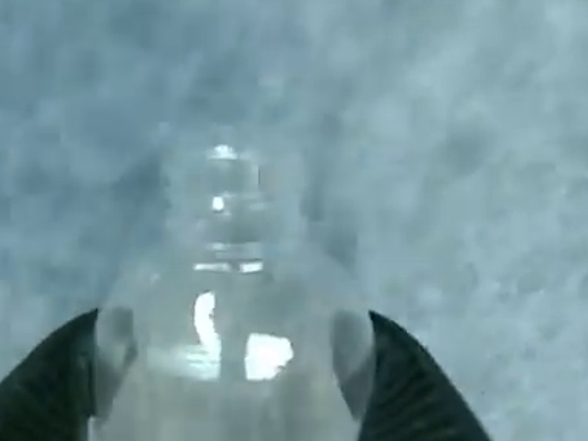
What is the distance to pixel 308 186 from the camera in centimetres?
11.3

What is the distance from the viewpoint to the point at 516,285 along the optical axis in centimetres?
12.3

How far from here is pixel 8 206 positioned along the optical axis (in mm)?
113

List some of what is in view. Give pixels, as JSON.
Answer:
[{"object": "clear bottle", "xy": [226, 290]}]

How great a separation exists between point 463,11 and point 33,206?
0.074 metres

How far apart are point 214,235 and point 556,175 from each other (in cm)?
5.5

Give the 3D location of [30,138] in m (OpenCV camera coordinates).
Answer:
(-0.042, -0.013, 0.108)

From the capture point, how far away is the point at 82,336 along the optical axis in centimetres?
11.0

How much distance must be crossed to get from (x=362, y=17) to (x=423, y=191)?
1.17 inches

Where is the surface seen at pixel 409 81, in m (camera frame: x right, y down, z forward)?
(0.017, -0.021, 0.106)

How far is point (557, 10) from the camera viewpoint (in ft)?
0.338

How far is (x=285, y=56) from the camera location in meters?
0.104

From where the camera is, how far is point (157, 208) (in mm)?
114

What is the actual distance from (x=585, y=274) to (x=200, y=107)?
71 mm

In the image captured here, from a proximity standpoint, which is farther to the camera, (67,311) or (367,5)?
(67,311)

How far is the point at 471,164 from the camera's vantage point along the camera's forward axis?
11.3 cm
